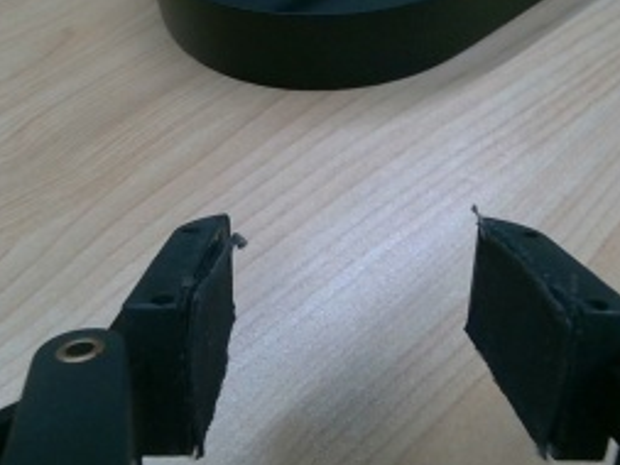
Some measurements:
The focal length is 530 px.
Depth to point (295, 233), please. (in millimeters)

Looks like 156 millimeters.

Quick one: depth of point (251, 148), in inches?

I'd estimate 7 inches.

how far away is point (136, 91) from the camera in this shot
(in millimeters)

Roughly 196 millimeters.

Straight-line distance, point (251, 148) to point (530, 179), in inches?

roughly 3 inches

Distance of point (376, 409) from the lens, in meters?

Approximately 0.13 meters.

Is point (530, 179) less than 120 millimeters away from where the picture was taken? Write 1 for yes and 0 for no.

0

